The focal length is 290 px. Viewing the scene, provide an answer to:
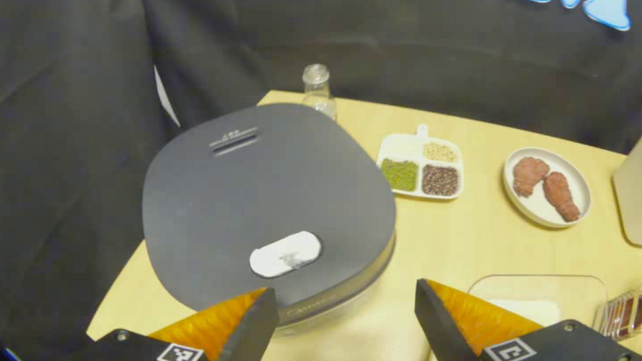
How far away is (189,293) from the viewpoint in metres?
0.196

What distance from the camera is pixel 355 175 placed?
0.263 metres

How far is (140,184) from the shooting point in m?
0.813

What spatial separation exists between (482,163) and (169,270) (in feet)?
2.007

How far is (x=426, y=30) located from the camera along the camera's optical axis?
1.765 ft

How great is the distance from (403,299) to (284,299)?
241 mm

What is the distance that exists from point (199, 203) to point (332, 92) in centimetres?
57.6

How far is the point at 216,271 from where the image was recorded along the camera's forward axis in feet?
0.682

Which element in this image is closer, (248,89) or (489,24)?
(489,24)

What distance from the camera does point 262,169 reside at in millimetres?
275

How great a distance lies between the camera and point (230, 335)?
0.097 metres

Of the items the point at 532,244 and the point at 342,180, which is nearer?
the point at 342,180

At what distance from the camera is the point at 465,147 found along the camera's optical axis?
599 millimetres

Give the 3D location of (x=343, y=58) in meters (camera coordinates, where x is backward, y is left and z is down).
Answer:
(-0.646, -0.052, -0.343)

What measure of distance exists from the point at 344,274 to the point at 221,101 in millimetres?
798

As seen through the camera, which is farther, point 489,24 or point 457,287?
point 489,24

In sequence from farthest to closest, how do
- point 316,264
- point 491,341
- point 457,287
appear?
point 457,287
point 316,264
point 491,341

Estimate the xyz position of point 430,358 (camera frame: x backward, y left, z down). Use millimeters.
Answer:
(-283, -135, 270)

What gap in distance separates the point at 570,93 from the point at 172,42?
118.4 cm

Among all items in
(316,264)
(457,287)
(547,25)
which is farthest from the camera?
(547,25)

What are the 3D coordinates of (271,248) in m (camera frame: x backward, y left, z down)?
(-0.217, 0.039, 0.061)

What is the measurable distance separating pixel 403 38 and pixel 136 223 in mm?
1028

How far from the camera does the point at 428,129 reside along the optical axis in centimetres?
65.6
